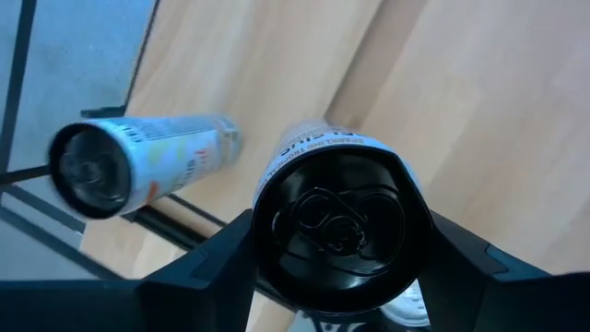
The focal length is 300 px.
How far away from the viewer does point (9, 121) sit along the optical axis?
5.020 feet

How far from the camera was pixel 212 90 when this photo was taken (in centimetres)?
30.7

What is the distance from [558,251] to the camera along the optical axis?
0.313 meters

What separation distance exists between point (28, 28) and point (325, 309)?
1.960 m

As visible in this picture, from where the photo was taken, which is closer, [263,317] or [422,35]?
[422,35]

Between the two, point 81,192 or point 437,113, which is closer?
point 81,192

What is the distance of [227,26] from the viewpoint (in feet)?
0.957

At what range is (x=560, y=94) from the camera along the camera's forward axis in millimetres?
285

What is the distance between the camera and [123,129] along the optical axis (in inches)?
6.39

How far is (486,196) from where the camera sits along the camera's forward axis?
317 millimetres

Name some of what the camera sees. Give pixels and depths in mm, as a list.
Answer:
- slim silver can (336, 221): 86 mm

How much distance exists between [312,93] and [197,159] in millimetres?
131

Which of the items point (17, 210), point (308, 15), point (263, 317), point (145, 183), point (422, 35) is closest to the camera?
point (145, 183)

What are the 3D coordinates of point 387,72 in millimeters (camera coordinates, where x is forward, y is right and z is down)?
(313, 95, -102)

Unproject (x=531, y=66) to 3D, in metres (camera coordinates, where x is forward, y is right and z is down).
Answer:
(0.286, 0.226, -0.099)

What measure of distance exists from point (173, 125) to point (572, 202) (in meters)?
0.383

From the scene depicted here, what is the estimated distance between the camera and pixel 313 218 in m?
0.087

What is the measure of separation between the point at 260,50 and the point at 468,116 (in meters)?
0.222
